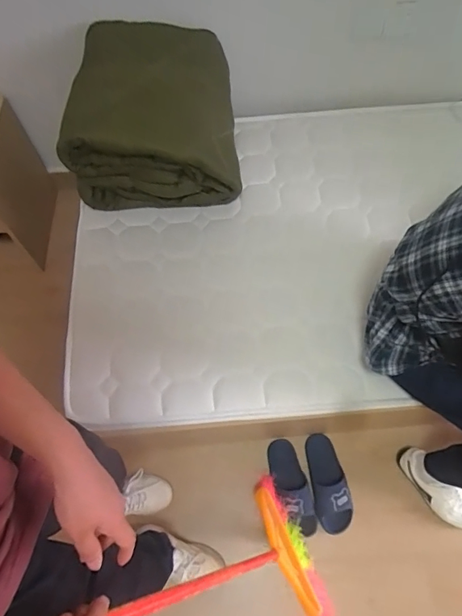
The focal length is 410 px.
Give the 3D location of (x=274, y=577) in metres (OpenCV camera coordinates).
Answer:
(0.131, 0.810, 1.244)

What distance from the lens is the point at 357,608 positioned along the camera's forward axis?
1241 mm

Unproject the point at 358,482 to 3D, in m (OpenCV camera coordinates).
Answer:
(0.422, 0.578, 1.370)

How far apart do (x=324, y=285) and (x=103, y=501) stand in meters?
0.983

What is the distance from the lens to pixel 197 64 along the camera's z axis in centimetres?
127.5

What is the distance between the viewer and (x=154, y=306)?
1.229 metres

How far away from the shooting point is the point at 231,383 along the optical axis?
1100 mm

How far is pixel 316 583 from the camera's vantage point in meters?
1.129

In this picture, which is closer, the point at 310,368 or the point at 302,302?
the point at 310,368

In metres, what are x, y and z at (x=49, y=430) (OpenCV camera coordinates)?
(-0.182, 0.122, 0.413)

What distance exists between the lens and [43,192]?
1863 mm

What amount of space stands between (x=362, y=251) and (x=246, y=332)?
0.466 m

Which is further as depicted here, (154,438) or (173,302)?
(154,438)

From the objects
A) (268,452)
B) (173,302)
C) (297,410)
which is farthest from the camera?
(268,452)

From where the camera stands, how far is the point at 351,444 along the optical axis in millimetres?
1394

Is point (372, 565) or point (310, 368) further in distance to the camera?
point (372, 565)

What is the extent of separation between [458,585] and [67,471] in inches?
55.05

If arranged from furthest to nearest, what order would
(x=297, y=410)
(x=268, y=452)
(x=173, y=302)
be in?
1. (x=268, y=452)
2. (x=173, y=302)
3. (x=297, y=410)

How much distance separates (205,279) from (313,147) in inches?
26.32

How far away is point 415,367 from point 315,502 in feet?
1.849

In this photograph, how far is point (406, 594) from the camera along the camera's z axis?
127.1 cm

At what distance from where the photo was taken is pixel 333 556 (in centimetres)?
128.5

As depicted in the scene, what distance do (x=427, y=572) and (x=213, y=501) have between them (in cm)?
69.9
